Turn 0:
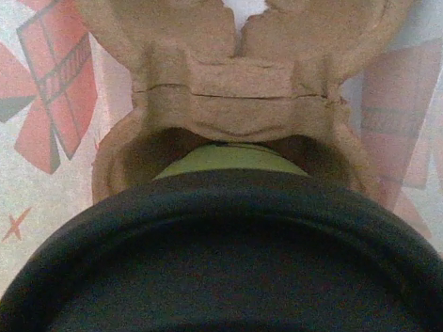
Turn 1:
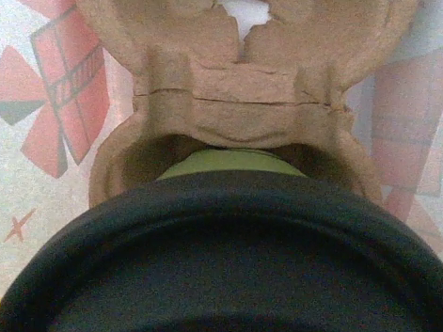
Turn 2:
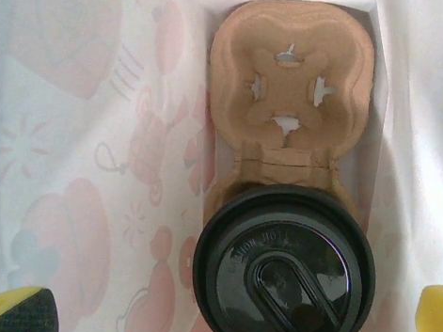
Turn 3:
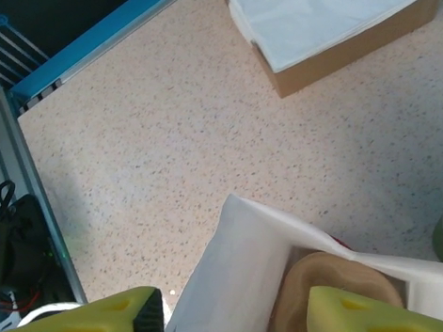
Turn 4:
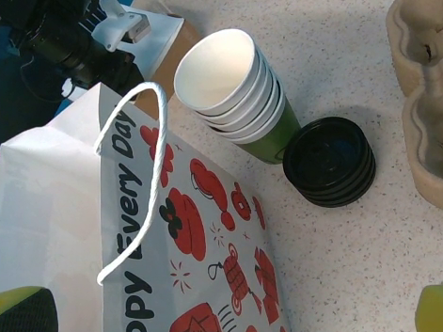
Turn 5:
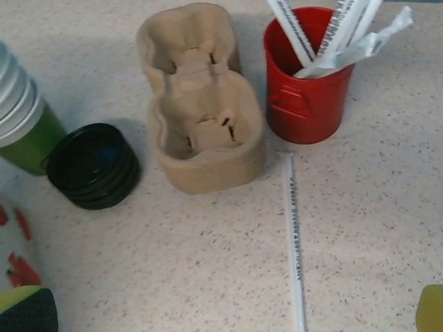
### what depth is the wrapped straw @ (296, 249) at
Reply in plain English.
The depth is 37.0 cm.

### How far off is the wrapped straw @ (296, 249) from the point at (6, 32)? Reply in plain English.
About 57.4 cm, straight-line.

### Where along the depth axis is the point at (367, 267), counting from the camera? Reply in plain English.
Around 35.5 cm.

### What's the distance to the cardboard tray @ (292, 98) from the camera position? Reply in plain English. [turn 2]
Depth: 26.7 cm.

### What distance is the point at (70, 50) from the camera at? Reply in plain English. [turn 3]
Looks like 61.7 cm.

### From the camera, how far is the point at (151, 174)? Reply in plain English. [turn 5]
I'd estimate 43.8 cm.

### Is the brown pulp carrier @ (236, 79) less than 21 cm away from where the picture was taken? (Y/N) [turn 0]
Y

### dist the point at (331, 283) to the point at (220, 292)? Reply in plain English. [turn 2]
It comes to 5.3 cm.

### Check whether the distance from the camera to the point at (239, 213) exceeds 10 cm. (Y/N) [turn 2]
Y

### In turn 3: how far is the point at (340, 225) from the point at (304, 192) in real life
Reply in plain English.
It comes to 5.4 cm.

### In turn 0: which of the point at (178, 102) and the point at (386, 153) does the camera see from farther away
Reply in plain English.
Farther: the point at (386, 153)

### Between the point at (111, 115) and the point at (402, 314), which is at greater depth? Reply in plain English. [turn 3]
The point at (111, 115) is further.

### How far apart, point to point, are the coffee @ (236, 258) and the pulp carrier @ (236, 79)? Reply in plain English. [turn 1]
approx 7.8 cm

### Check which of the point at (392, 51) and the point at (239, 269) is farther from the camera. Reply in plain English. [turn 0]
The point at (392, 51), it's more distant.

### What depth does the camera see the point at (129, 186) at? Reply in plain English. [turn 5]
Maybe 40.6 cm.

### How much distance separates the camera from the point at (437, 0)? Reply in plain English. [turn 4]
34.3 cm or so.

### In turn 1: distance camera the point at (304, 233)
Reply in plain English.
I'd estimate 6.4 cm.

